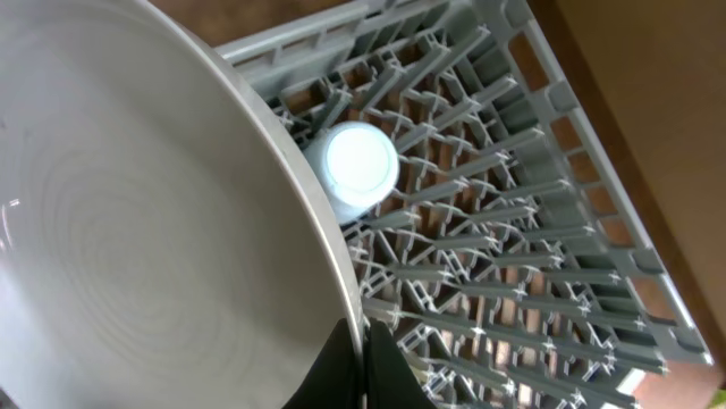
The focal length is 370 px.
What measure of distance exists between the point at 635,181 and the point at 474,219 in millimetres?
315

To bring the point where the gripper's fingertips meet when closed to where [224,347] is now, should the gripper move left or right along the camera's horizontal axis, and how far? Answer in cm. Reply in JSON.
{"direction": "left", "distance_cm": 4.8}

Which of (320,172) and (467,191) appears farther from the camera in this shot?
(467,191)

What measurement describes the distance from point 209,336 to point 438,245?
0.886 ft

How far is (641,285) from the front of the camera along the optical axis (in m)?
0.405

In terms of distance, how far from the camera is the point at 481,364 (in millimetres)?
374

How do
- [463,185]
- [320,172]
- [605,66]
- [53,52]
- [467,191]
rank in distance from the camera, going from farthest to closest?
1. [605,66]
2. [467,191]
3. [463,185]
4. [320,172]
5. [53,52]

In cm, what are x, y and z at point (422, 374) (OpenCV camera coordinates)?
(4.7, 12.7, 27.2)

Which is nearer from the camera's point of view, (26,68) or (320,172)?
(26,68)

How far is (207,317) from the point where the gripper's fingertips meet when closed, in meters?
0.065

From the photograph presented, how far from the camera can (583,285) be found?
0.440m

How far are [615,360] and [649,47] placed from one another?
393 millimetres

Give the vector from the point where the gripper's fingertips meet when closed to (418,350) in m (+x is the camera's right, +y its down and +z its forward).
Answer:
(0.056, 0.105, 0.256)

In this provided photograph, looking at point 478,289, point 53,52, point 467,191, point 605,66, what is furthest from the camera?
point 605,66

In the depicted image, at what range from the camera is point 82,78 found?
0.108 meters

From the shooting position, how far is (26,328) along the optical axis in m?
0.140

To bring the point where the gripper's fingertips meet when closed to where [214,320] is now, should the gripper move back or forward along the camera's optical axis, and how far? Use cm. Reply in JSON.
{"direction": "forward", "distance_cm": 3.5}

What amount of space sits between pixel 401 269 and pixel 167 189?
0.255m

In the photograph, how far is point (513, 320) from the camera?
40.4cm

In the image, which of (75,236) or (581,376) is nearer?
(75,236)

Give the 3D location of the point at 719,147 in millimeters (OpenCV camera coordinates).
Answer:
(451, -70, 457)

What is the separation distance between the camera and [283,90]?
33.9cm

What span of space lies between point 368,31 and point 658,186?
0.486 meters

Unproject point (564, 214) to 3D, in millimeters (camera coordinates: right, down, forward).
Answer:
(235, 12, 420)

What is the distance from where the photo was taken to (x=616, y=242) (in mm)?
400

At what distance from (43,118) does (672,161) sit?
2.158ft

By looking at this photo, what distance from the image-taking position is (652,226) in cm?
52.5
